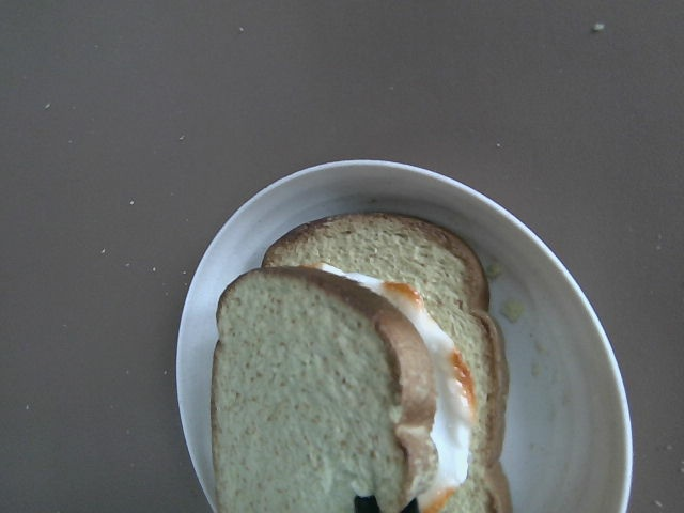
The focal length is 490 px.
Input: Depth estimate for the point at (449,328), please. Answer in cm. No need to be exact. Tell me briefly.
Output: Estimated at 19 centimetres.
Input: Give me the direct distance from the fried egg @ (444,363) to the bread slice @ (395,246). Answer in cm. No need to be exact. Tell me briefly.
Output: 5 centimetres
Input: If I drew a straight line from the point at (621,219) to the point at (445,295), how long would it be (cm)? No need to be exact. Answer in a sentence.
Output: I'd say 7 centimetres.
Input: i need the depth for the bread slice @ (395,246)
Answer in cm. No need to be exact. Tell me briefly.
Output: 20 centimetres, roughly.
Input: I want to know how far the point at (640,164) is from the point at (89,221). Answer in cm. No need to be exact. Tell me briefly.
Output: Straight line: 31 centimetres.
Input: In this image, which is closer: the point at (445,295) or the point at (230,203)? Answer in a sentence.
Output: The point at (445,295) is the nearer one.
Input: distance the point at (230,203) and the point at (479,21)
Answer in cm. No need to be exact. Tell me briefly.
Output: Approximately 15 centimetres.
